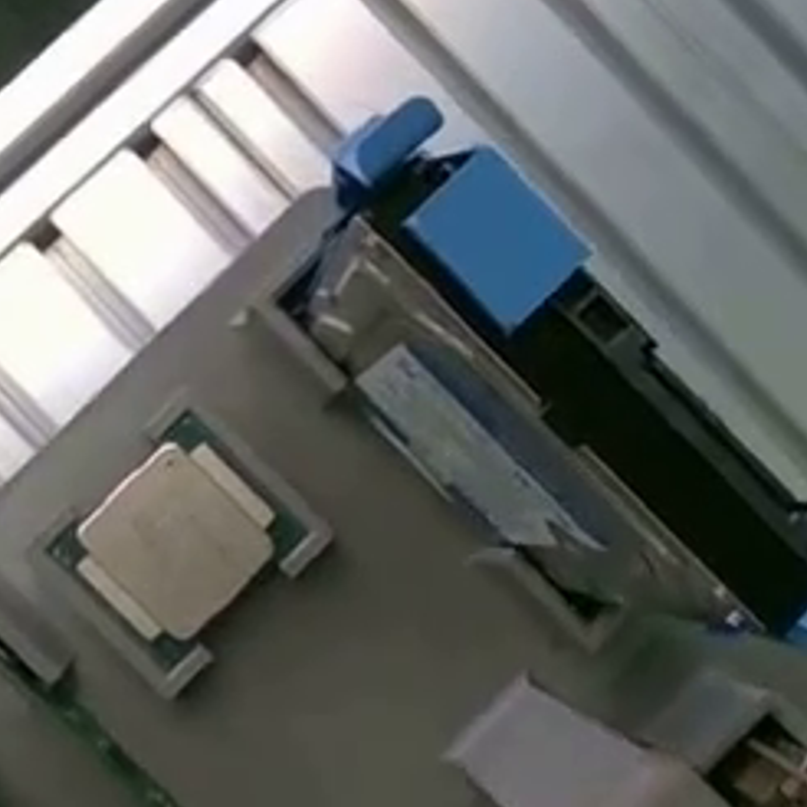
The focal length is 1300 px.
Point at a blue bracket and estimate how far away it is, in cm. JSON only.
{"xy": [490, 241], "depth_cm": 21.6}
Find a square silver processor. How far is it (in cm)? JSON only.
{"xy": [178, 549], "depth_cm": 35.0}
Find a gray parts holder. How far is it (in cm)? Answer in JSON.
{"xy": [359, 716], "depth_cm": 36.3}
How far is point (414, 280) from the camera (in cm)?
22.2
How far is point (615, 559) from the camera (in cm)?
25.9
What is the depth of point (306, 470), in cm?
36.5
